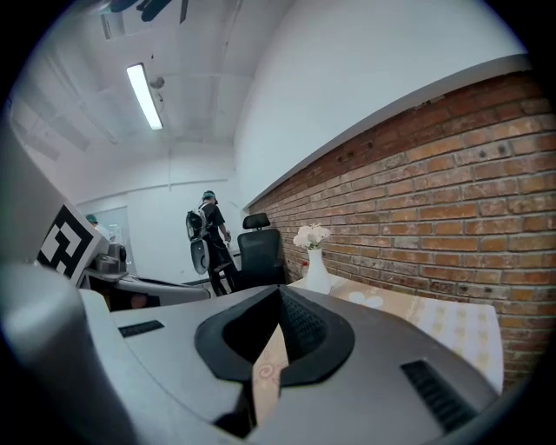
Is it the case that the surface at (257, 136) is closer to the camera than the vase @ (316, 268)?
No.
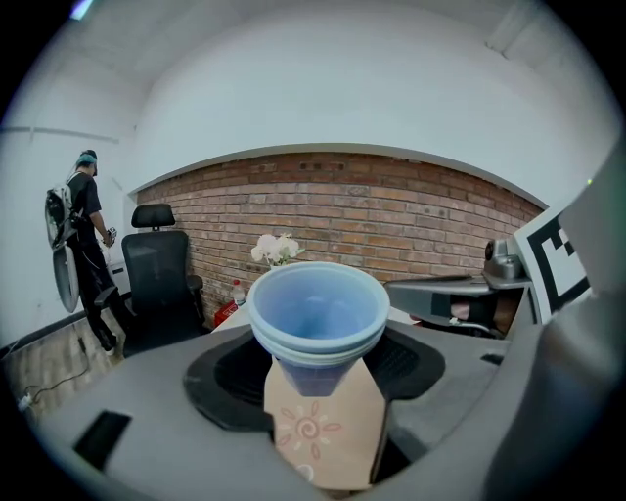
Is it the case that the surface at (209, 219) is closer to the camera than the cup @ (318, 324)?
No.
